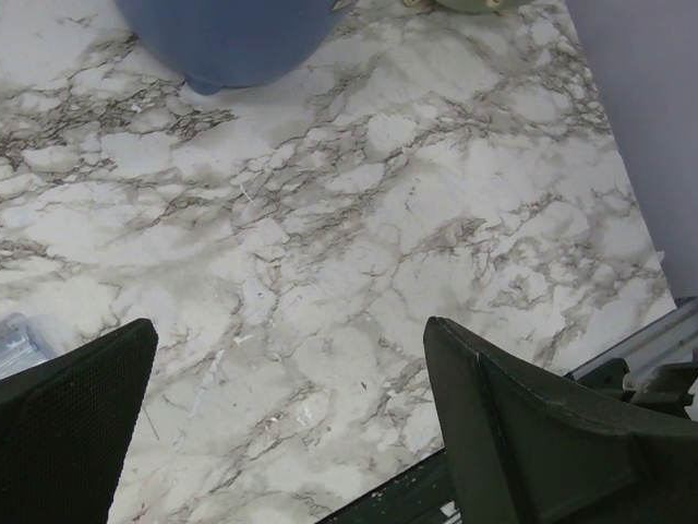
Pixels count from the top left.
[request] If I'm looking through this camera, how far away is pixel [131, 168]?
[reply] about 392 millimeters
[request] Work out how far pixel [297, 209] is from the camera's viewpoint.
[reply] about 459 millimeters
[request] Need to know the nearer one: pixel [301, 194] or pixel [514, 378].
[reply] pixel [514, 378]
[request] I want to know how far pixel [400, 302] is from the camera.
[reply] about 497 millimeters
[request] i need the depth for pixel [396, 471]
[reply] about 461 millimeters
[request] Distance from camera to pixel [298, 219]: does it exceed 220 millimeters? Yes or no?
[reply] yes
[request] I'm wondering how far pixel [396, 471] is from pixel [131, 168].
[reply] about 373 millimeters
